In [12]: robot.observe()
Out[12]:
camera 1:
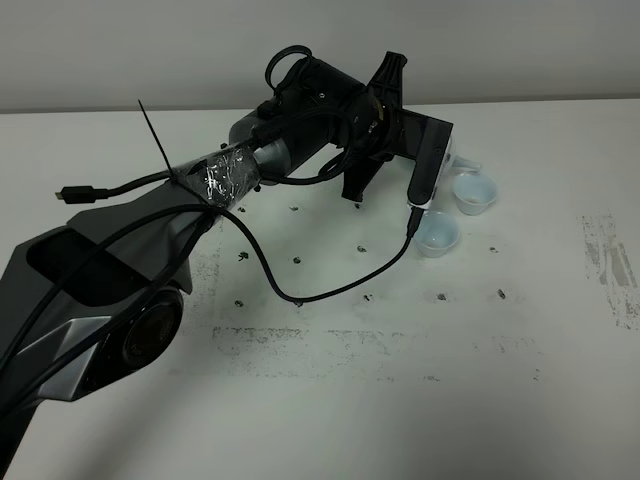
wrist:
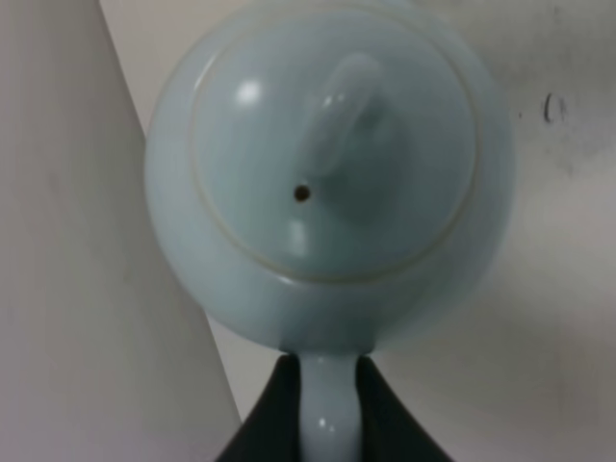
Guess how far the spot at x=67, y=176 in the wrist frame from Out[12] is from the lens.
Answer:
Approx. 0.310 meters.
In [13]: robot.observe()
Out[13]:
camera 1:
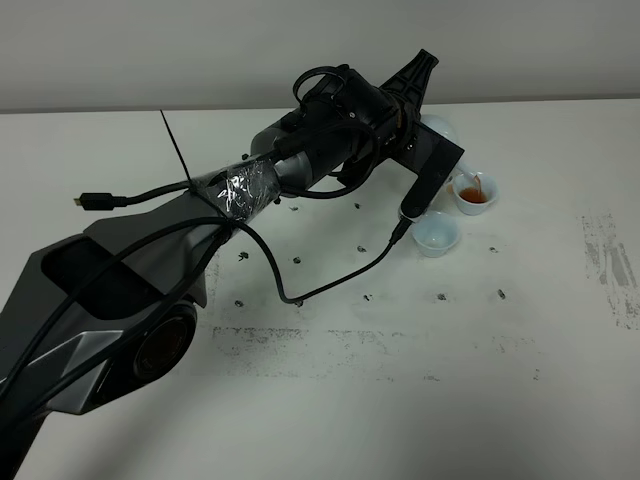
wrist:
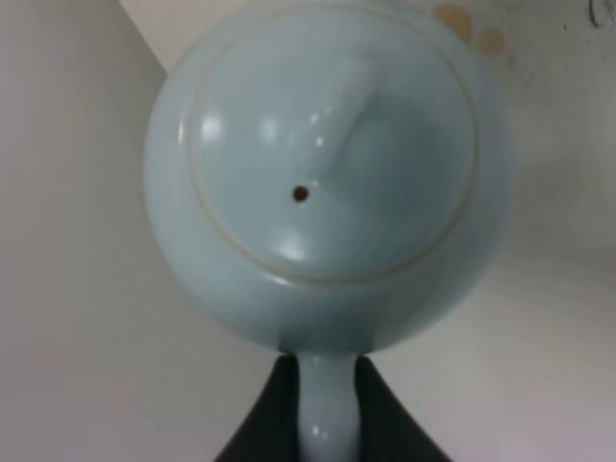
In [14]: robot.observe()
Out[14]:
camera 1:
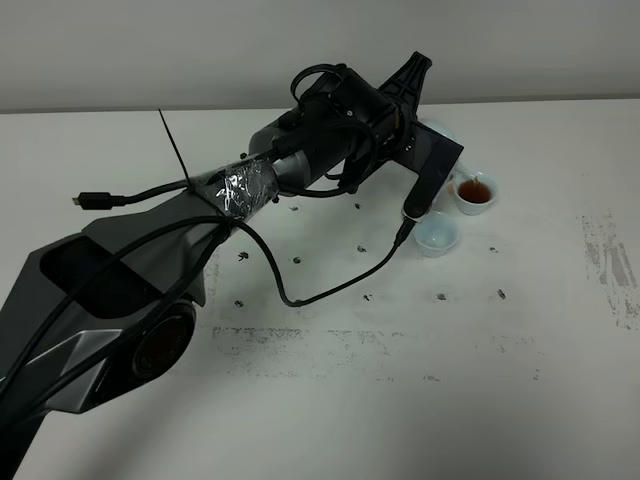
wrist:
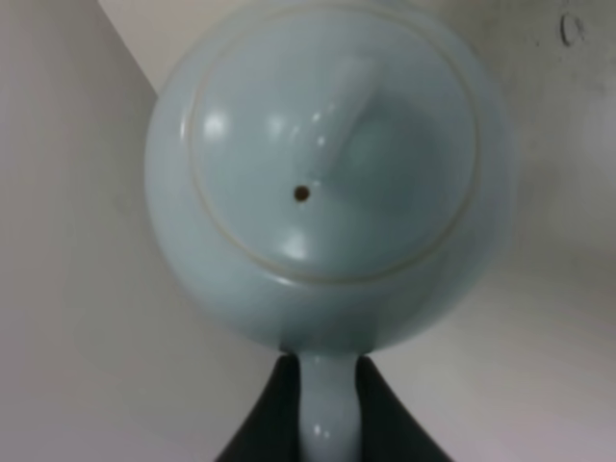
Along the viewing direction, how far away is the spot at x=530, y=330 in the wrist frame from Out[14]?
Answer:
Approx. 0.206 meters.
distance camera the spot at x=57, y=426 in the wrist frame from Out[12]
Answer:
Approx. 0.295 meters.
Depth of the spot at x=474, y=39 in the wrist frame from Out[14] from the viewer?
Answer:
Approx. 0.171 meters.
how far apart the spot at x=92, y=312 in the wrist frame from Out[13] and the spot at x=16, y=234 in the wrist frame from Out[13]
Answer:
Approx. 0.056 meters.
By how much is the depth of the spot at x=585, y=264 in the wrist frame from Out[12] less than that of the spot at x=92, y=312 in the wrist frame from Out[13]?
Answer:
0.146 meters.
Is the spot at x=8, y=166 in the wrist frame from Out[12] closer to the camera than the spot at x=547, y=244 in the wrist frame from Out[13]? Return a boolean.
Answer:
False
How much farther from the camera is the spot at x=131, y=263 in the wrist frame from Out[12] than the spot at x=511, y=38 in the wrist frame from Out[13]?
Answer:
0.151 meters.
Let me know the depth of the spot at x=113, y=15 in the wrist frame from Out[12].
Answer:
Approx. 0.294 meters.
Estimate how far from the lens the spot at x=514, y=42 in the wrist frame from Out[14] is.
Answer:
Approx. 0.163 meters.
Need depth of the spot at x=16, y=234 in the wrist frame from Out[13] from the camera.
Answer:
Approx. 0.309 meters.
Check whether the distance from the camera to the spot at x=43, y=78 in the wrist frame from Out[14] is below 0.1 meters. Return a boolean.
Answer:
False
